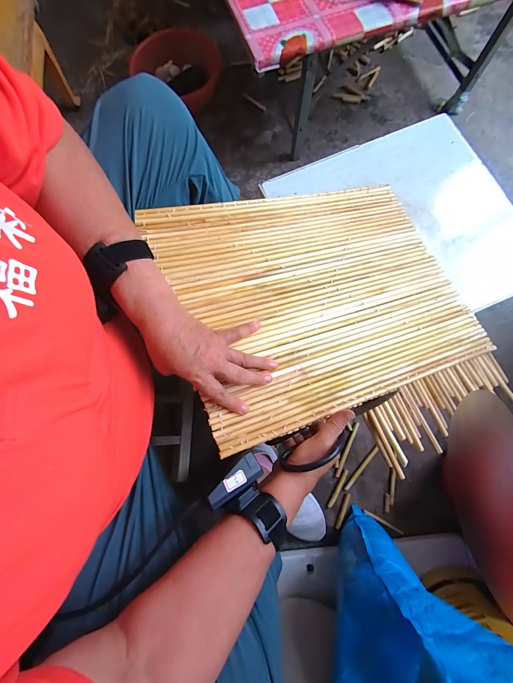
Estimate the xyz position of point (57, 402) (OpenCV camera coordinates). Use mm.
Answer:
(-126, 39, 178)

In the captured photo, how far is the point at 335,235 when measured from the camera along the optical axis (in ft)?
1.547

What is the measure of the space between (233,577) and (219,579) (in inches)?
0.52

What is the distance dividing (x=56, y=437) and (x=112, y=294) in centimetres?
16.6

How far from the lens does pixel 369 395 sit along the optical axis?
1.302 feet

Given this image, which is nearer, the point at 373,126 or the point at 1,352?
the point at 1,352

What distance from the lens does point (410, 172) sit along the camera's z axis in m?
0.564

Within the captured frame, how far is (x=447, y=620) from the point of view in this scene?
0.330 meters

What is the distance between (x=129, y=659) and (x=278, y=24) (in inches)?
37.95

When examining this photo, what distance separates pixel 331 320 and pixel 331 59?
43.07 inches

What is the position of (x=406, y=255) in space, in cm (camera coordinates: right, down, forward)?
(27.0, -15.5, 49.9)

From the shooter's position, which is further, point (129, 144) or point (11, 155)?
point (129, 144)

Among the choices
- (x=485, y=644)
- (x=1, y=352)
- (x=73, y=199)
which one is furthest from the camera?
(x=485, y=644)

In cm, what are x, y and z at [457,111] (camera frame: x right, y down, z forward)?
(64.2, -73.1, 88.3)

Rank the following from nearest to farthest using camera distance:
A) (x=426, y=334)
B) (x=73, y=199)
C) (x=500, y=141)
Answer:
(x=73, y=199), (x=426, y=334), (x=500, y=141)

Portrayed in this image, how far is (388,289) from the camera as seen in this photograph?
46.5 centimetres

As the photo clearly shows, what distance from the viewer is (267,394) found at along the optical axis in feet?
1.191

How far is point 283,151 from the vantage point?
2.812 ft

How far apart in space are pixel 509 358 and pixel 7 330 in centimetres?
98.2

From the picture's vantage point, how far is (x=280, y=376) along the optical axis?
373mm

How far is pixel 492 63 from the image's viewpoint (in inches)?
36.72

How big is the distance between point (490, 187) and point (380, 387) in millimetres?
485
